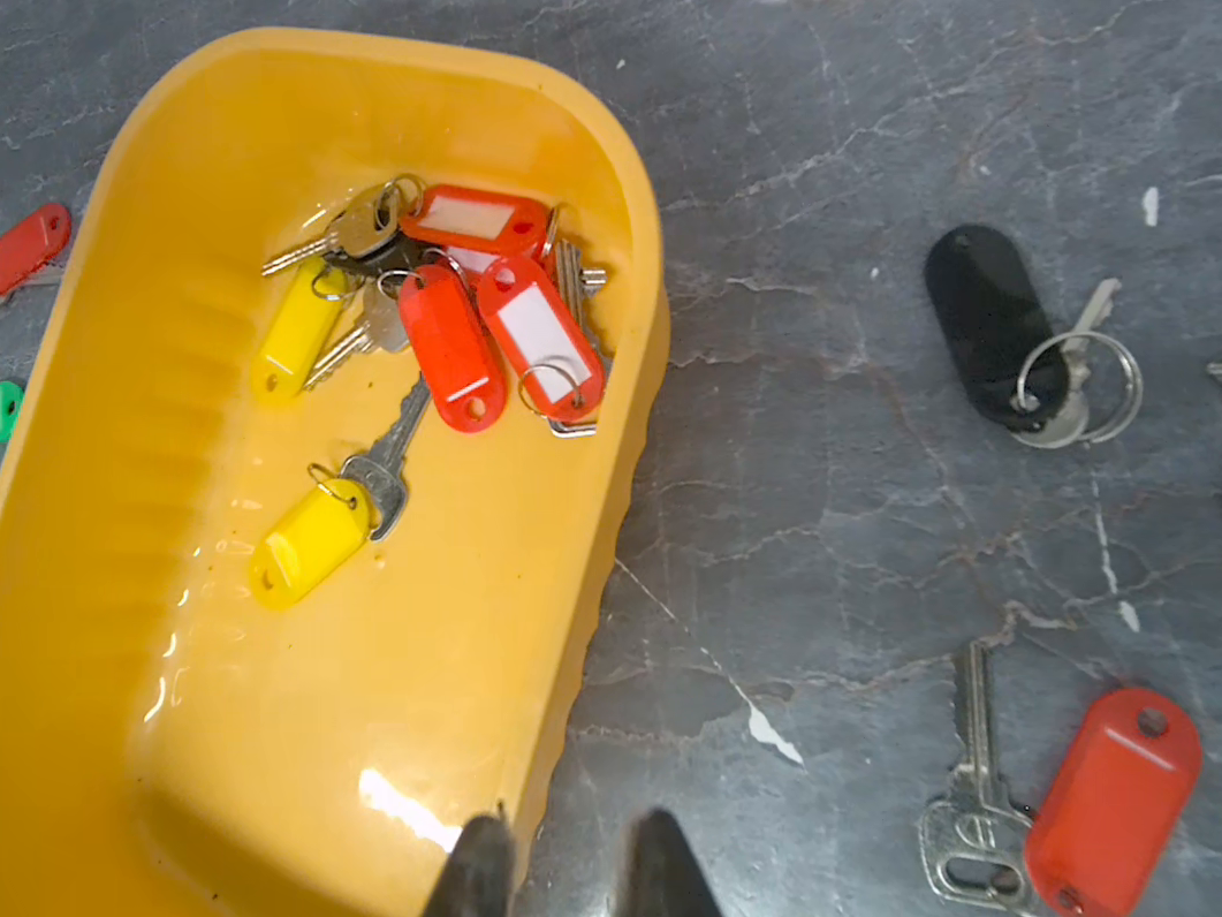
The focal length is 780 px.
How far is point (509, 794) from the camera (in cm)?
15.1
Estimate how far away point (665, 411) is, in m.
0.219
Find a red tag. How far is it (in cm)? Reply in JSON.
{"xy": [457, 360], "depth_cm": 23.0}
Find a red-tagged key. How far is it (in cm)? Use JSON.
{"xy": [1133, 763], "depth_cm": 16.8}
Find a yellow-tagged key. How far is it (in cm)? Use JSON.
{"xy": [311, 543], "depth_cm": 24.2}
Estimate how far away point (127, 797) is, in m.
0.251
